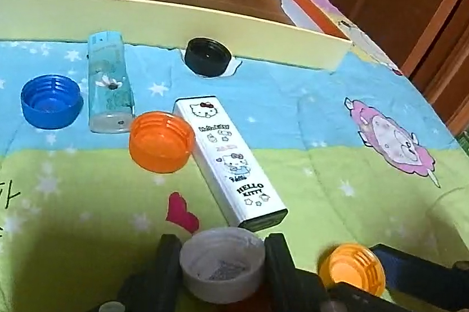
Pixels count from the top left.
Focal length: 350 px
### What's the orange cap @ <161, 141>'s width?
approximately 3.0 cm

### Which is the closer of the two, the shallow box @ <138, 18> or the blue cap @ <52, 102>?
the blue cap

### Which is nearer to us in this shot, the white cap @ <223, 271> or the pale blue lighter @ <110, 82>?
the white cap

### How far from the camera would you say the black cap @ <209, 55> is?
approximately 21.7 cm

